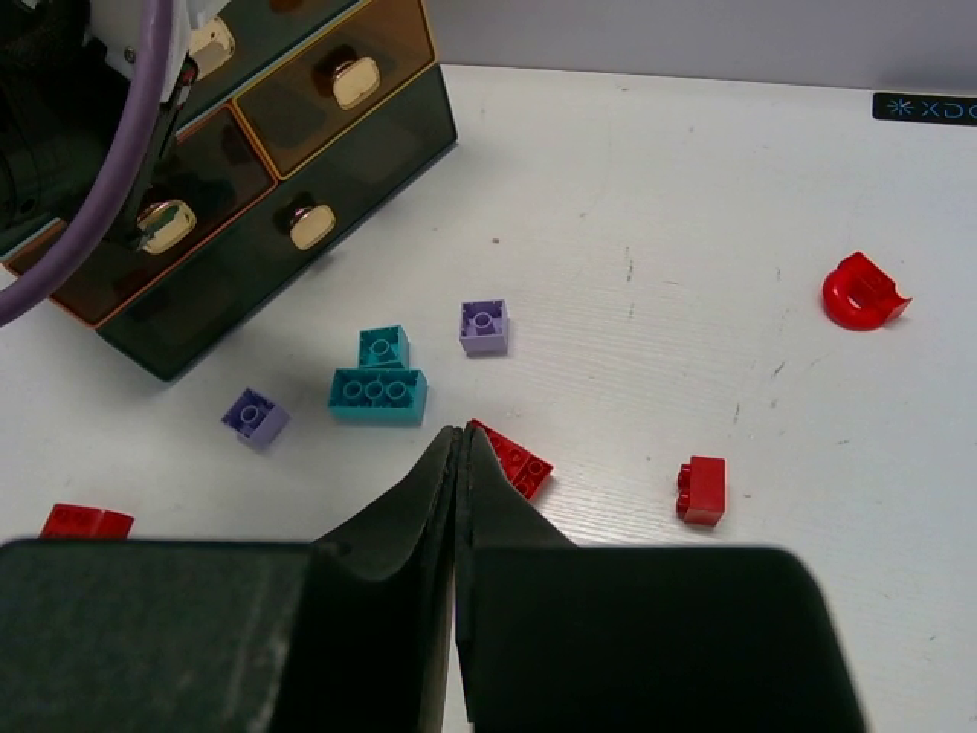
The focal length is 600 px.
Query: Suppose the red two-by-four studded plastic brick at pixel x=524, y=469 is centered in the frame; which way should the camera turn to center the teal plastic brick at pixel x=364, y=396 instead, right or left?
Result: Left
Query: If someone said the teal plastic brick at pixel x=364, y=396 is to the right of the red two-by-four studded plastic brick at pixel x=524, y=469 in this photo, would they be wrong?
Result: Yes
